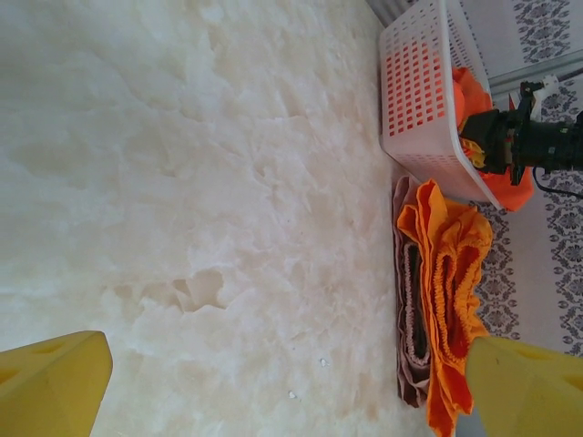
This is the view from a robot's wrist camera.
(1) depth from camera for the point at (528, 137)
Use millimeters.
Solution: 435 mm
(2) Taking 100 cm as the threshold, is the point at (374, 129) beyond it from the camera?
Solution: No
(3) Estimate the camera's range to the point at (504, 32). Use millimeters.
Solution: 622 mm
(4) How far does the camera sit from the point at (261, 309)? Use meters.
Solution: 0.275 m
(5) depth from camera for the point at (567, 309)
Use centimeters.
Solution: 62.0 cm
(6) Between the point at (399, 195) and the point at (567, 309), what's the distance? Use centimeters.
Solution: 40.5 cm
